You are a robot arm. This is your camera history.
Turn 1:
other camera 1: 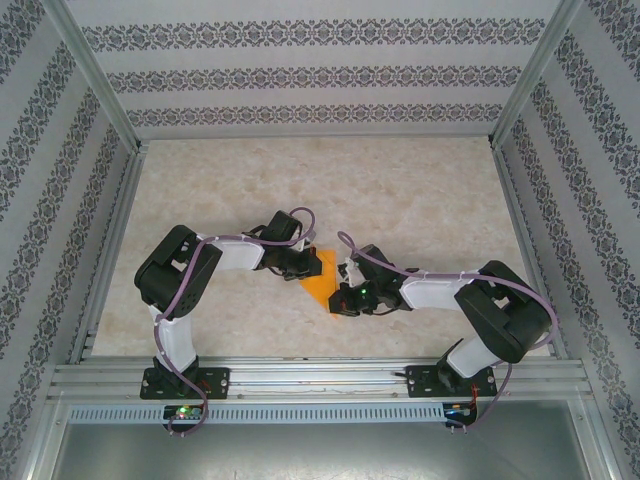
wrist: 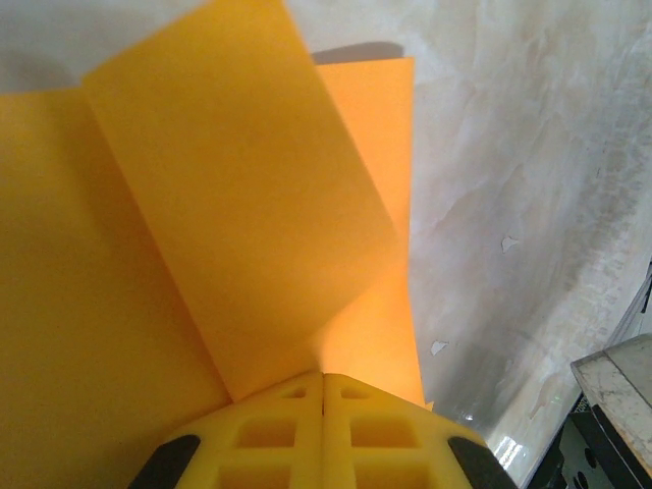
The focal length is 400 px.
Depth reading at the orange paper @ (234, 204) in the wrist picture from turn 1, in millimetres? 66
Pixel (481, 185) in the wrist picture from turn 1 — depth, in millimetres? 127
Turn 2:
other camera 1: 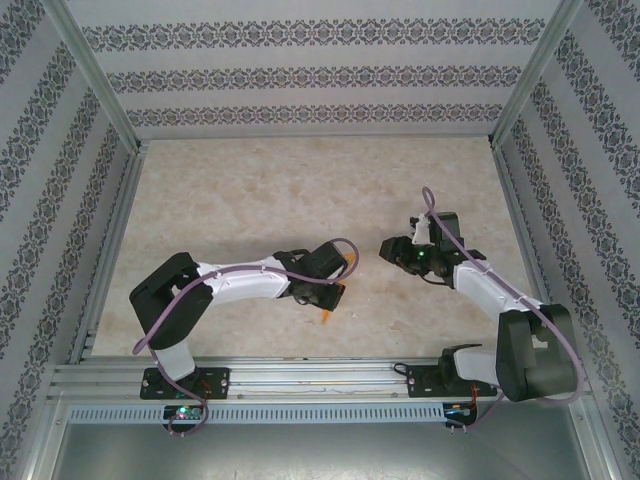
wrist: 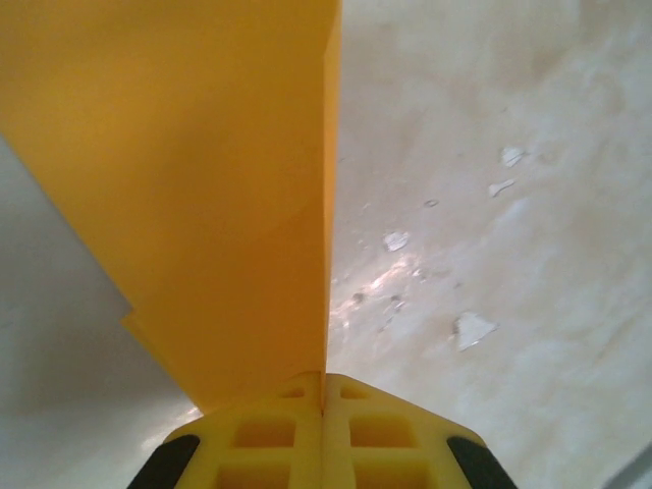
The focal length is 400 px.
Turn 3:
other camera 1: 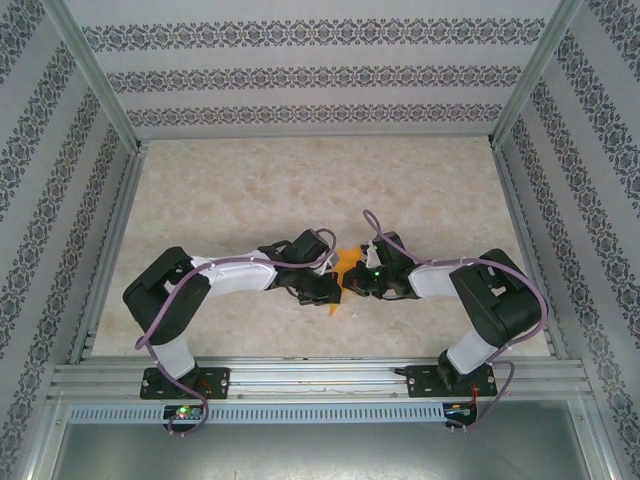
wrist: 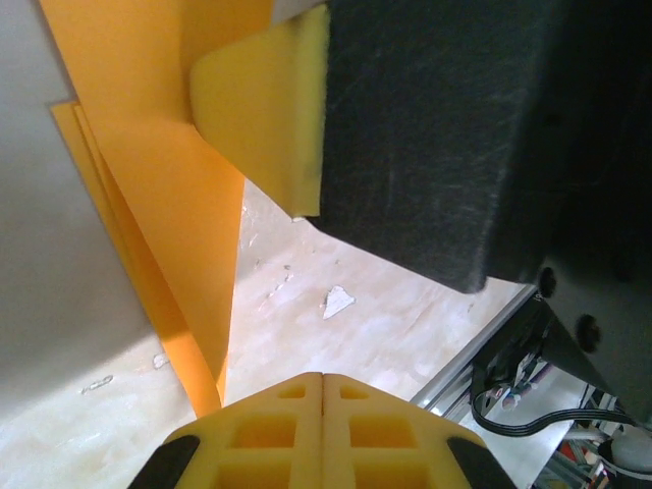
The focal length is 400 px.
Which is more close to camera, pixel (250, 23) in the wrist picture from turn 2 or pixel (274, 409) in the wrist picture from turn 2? pixel (274, 409) in the wrist picture from turn 2
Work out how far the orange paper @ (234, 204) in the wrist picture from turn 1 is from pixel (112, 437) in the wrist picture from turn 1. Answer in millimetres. 42
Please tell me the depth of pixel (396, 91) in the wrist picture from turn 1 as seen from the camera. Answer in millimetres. 87
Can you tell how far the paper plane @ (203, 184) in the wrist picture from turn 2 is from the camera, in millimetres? 99
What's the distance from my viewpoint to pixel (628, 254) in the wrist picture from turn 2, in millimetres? 148
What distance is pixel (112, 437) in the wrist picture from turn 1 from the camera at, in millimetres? 62
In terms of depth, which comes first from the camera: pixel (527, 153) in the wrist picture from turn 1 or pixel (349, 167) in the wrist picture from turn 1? pixel (349, 167) in the wrist picture from turn 1
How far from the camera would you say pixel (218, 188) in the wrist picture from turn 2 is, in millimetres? 100
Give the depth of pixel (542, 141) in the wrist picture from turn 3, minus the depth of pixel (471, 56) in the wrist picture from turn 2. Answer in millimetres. -53
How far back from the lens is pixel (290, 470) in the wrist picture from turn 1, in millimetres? 57
